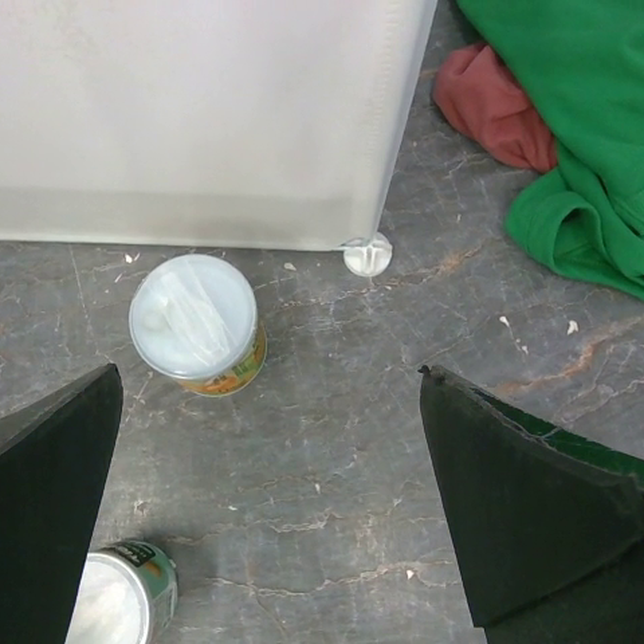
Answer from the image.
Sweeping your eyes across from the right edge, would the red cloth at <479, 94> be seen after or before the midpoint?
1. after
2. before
2.
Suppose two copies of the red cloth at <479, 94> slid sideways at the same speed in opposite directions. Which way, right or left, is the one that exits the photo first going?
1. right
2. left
1.
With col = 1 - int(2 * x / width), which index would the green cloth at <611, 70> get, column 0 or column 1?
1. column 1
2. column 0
2.
